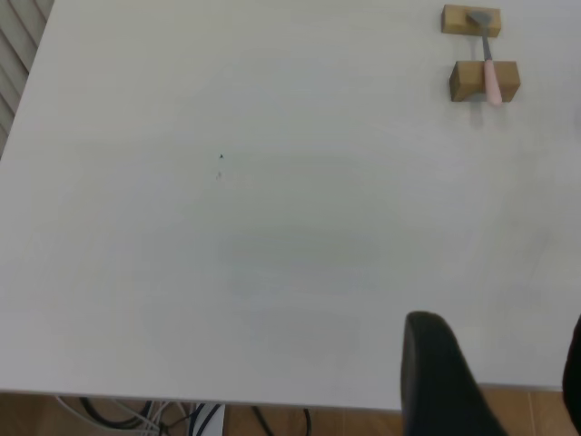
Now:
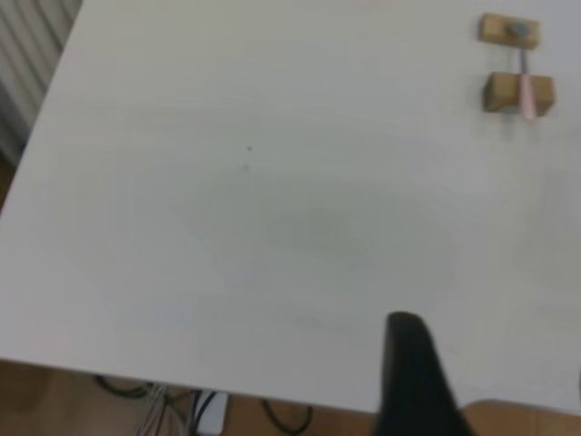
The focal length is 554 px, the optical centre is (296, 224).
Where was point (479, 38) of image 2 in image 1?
[442, 30]
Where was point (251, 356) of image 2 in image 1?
[235, 363]
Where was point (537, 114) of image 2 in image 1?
[503, 100]
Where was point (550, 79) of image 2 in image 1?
[514, 63]
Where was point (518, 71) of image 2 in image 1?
[482, 58]
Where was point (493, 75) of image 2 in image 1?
[457, 65]
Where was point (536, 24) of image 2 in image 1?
[497, 11]
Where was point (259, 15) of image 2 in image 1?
[221, 24]
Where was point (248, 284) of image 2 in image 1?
[228, 290]
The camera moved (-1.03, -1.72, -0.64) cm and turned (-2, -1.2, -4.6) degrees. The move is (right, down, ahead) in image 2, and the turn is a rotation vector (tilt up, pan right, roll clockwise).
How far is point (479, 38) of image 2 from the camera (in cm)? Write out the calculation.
Match in image 1: (442, 30)
Lens distortion: small
With the camera's turn undone = (442, 30) rotated by (2, 1.2, 4.6) degrees = (473, 20)
Disparity in y = 20 - 38 = -18 px
Pixels from centre = 20 - 224 = -204 px
Depth = (focal length · move down - pixels from centre · move ahead) / disparity = (554 · (-1.72) - (-204) · (-0.64)) / (-18) = (-952.88 - 130.56) / (-18) = -1083.44 / (-18) = 60.2 cm
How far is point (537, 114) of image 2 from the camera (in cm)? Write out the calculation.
Match in image 1: (503, 100)
Lens distortion: small
With the camera's turn undone = (503, 100) rotated by (2, 1.2, 4.6) degrees = (528, 96)
Disparity in y = 96 - 114 = -18 px
Pixels from centre = 96 - 224 = -128 px
Depth = (focal length · move down - pixels from centre · move ahead) / disparity = (554 · (-1.72) - (-128) · (-0.64)) / (-18) = (-952.88 - 81.92) / (-18) = -1034.8 / (-18) = 57.5 cm
